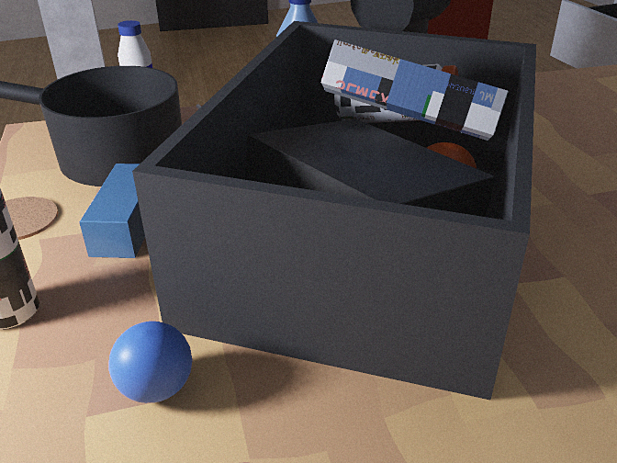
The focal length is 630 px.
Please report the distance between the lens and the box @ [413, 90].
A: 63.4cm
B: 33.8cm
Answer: A
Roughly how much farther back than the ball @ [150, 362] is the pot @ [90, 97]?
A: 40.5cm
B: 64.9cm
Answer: A
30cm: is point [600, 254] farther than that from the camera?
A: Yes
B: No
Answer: A
